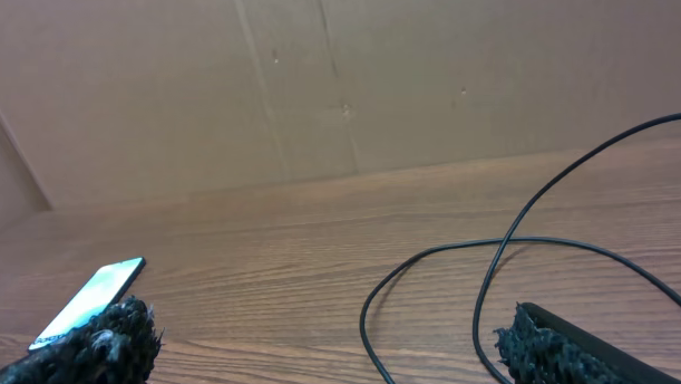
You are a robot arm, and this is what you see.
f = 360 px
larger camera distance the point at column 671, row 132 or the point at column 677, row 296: the point at column 671, row 132
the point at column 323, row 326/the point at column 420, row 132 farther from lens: the point at column 420, row 132
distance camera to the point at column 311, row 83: 601 millimeters
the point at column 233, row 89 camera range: 636 millimeters
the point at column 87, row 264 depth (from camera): 592 millimeters
